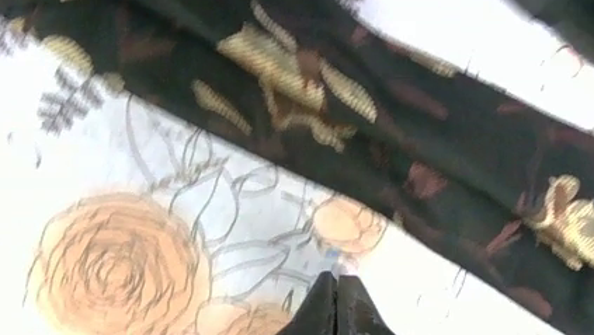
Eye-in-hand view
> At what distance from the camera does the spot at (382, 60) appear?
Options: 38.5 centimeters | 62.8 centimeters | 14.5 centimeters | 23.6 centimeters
14.5 centimeters
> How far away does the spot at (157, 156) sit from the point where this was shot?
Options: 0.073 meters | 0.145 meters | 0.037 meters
0.145 meters
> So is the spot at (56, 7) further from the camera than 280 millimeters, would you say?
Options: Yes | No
No
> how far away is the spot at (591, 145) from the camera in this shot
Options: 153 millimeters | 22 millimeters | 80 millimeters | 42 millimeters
153 millimeters
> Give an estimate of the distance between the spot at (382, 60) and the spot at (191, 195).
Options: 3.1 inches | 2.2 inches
2.2 inches
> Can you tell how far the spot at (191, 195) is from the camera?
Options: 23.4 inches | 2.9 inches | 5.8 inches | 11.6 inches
5.8 inches
